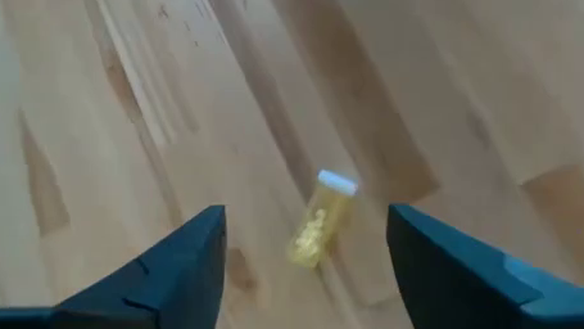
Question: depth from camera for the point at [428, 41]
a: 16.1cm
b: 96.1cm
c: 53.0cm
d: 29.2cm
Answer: d: 29.2cm

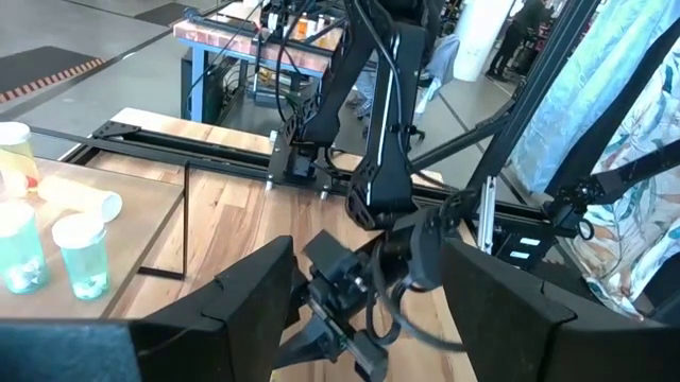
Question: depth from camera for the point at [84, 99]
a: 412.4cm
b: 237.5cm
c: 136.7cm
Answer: b: 237.5cm

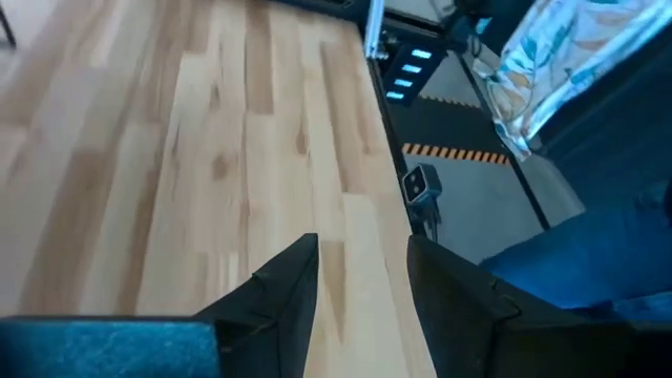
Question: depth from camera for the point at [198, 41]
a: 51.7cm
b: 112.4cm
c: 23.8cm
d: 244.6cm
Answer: a: 51.7cm

